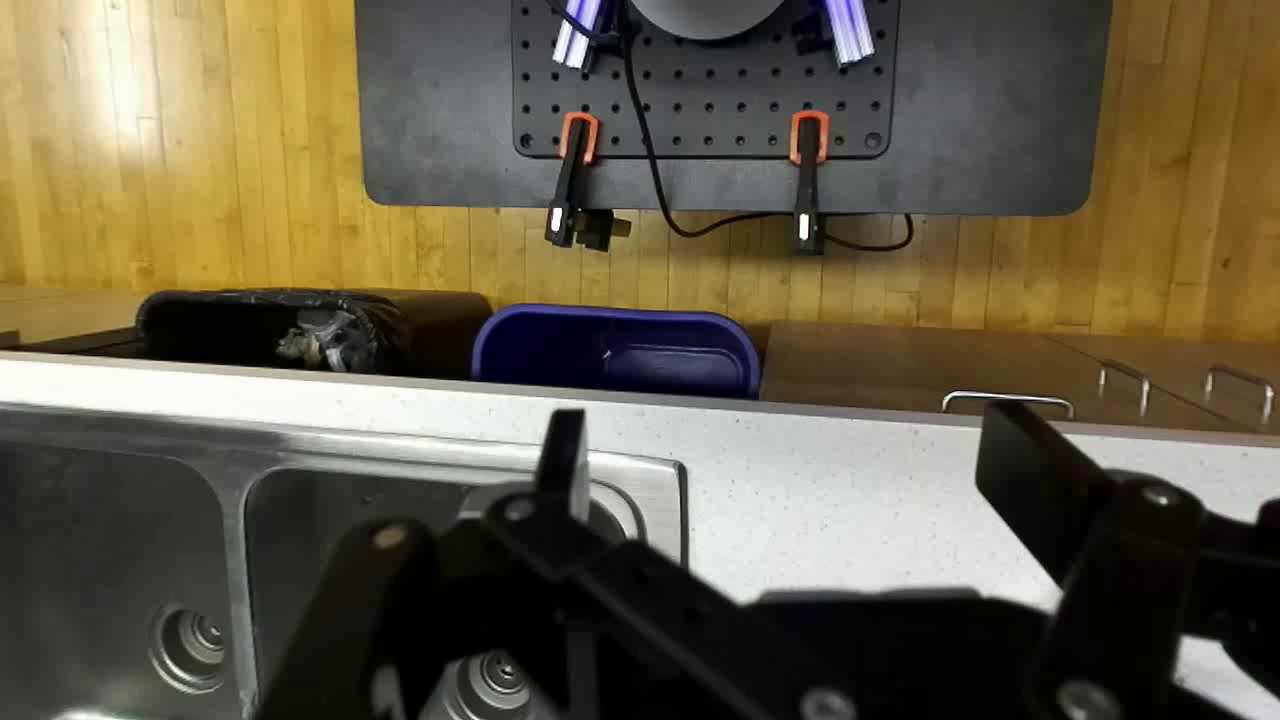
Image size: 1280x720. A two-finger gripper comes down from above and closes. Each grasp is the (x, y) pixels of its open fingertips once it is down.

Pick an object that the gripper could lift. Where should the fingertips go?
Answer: [[784, 181], [830, 183]]

